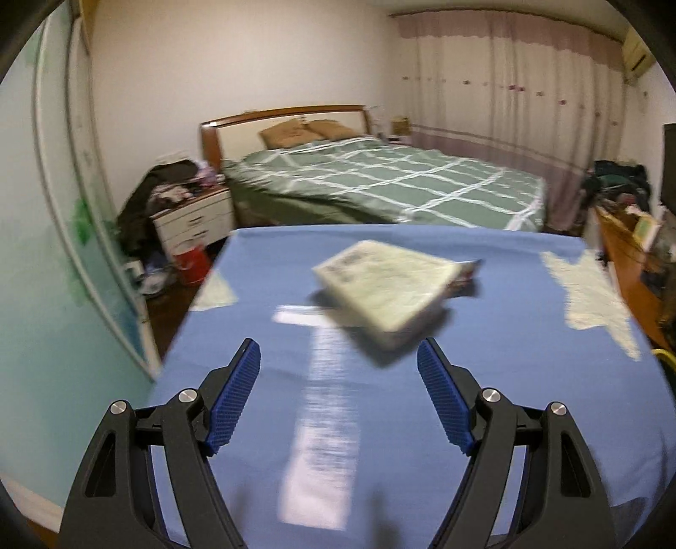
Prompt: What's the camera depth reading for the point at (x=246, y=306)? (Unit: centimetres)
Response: 27

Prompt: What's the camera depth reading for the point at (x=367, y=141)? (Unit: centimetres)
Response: 223

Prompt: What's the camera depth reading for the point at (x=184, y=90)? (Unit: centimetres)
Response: 139

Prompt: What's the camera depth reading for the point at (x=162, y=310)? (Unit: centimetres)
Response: 141

